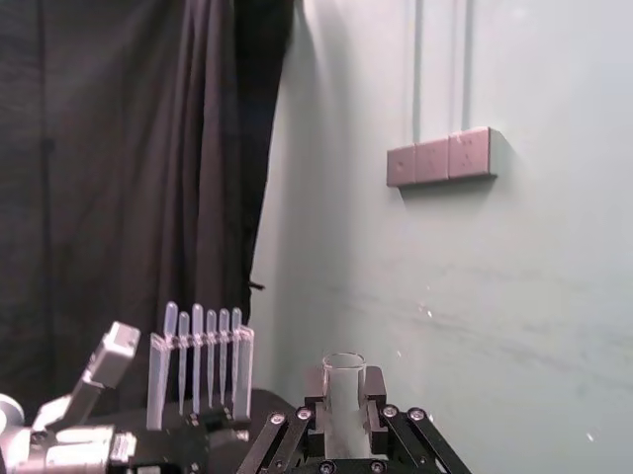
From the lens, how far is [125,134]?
3.729 feet

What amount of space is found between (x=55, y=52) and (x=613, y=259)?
1.378m

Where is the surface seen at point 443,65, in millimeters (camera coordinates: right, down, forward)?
(269, -390, 848)

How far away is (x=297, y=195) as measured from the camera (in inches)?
51.89

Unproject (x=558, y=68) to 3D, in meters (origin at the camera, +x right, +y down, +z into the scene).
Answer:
(0.406, -0.299, 0.659)

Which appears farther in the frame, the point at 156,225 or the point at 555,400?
the point at 156,225

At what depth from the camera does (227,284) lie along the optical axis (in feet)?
3.345

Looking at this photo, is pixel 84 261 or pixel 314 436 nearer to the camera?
pixel 314 436

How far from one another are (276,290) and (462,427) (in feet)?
2.614

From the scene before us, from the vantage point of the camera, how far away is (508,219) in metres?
0.719

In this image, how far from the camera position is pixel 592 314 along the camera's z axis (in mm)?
604

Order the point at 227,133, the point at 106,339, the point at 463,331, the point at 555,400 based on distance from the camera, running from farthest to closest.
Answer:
the point at 227,133
the point at 463,331
the point at 555,400
the point at 106,339

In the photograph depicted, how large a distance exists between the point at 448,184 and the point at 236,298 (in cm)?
60.9

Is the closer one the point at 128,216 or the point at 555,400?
the point at 555,400

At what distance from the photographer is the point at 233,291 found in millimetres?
1037

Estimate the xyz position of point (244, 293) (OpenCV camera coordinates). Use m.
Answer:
(-0.247, 0.165, 1.271)

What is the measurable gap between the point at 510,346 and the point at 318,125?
0.839 meters

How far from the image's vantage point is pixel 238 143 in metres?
1.055

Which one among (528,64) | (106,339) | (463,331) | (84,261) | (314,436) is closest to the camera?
(314,436)

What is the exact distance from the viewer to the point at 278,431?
142 millimetres

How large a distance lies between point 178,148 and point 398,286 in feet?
2.299

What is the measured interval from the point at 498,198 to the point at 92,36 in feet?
3.811

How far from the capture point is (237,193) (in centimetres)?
105.1
